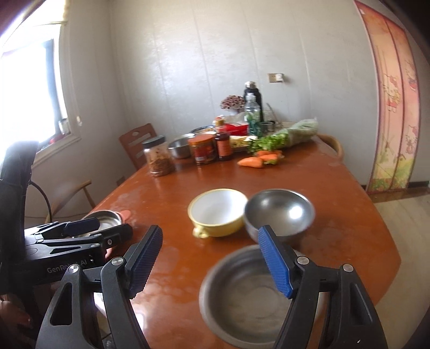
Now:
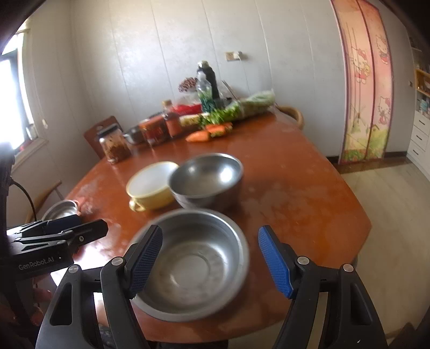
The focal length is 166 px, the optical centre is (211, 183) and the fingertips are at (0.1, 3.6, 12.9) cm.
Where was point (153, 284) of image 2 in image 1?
[225, 313]
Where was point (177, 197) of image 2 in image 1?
[250, 230]
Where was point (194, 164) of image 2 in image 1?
[265, 198]
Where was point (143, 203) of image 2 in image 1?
[209, 231]
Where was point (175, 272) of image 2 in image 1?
[247, 303]
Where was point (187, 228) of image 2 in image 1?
[259, 262]
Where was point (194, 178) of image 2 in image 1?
[267, 213]
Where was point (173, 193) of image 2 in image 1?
[248, 226]
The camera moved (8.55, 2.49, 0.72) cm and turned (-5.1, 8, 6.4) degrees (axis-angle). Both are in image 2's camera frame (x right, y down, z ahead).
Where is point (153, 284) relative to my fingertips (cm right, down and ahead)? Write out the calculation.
Same point in image 1: (225, 313)
Lens distortion: too large to triangulate
Estimated depth ~ 17.2 cm
Right of the camera ~ -7.4 cm
Down from the camera ~ 12.7 cm
Offset = (right, down, depth) - fingertips = (-7.4, 12.7, 17.2) - (0.1, 3.6, 12.9) = (-7.5, 9.1, 4.3) cm
Is that point where the fingertips would close? no
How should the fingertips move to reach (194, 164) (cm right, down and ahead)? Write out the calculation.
Same point in image 1: (265, 198)
Lens distortion: small
With the camera's turn undone = (265, 198) rotated by (5.1, -8, -6.4) degrees = (241, 178)
Disparity in x = 241 - 194 = 47 px
Pixels from centre = 241 - 211 = 30 px
Depth = (focal length * move right - pixels from centre * move ahead) / disparity = (166 * 8.55 - 30 * 0.72) / 47 = (1419.3 - 21.6) / 47 = 1397.7 / 47 = 29.7 cm
Right of the camera ~ -3.2 cm
Down from the camera ~ -3.5 cm
Offset = (right, down, depth) - fingertips = (-3.2, -3.5, 29.7) - (0.1, 3.6, 12.9) = (-3.3, -7.1, 16.8) cm
Is that point where the fingertips would close? no
